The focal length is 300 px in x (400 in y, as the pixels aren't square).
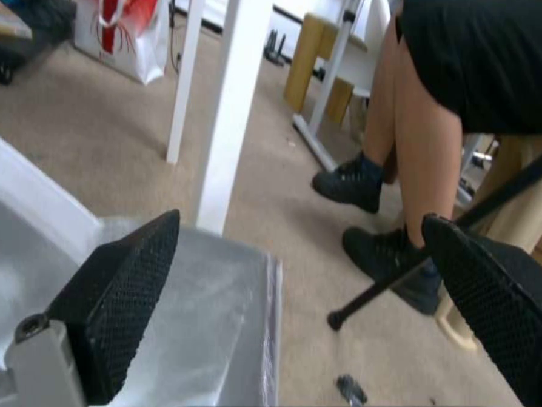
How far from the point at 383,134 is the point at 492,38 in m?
0.482

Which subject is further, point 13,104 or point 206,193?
point 13,104

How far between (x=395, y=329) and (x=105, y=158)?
2.631ft

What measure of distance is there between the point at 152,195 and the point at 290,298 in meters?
0.387

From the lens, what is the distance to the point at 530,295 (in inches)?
2.90

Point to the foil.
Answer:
(225, 303)

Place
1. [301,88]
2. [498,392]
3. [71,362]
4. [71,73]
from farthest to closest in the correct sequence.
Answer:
1. [301,88]
2. [71,73]
3. [498,392]
4. [71,362]

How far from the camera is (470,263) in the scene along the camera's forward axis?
9.3 cm

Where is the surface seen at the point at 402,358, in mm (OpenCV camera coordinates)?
(297, 263, 661)

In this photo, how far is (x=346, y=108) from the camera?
6.705 ft

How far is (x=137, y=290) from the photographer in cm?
8.8

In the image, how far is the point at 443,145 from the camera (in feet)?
2.073

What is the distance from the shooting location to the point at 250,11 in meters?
0.253

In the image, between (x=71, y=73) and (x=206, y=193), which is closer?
(x=206, y=193)

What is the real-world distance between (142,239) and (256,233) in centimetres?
69.2

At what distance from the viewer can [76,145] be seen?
763 mm

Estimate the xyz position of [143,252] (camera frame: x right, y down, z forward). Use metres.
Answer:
(-0.039, 0.011, 0.092)

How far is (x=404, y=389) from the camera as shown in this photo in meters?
0.596
